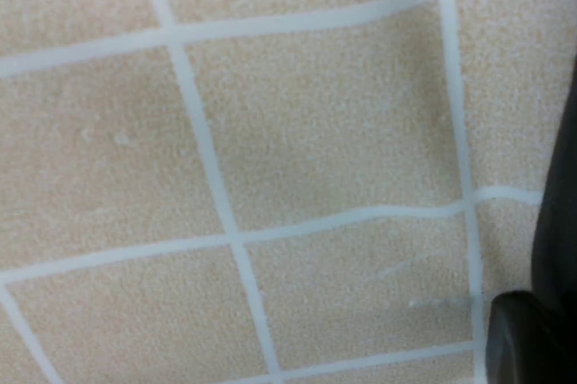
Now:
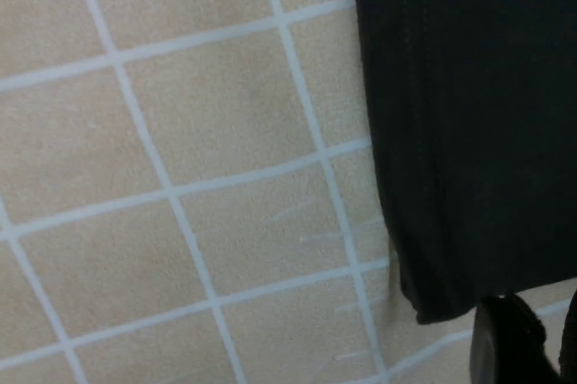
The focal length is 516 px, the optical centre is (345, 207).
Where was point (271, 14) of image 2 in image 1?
out of view
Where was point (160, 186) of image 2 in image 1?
[220, 230]
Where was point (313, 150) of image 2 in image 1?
[458, 196]
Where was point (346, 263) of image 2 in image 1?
[468, 339]
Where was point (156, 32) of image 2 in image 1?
out of view
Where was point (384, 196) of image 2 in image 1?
[541, 262]
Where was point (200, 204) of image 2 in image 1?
[275, 256]
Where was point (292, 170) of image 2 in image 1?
[417, 219]
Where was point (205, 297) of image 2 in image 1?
[267, 368]
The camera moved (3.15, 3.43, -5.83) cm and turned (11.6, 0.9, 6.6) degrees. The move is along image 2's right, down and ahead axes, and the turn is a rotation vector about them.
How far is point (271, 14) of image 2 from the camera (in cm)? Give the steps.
In image 1: out of view, so can't triangulate
Depth by eye: about 15.0 cm
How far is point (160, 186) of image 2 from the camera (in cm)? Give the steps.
In image 1: (220, 230)
Lens distortion: small
With the camera's turn undone = (220, 230) rotated by (-11.6, -0.9, -6.6) degrees = (217, 353)
Disparity in y = 353 - 186 = 167 px
Pixels from centre = 353 - 207 = 146 px
Depth = (focal length * move down - pixels from centre * move ahead) / disparity = (516 * 3.43 - 146 * (-5.83)) / 167 = (1769.88 - (-851.18)) / 167 = 2621.06 / 167 = 15.7 cm
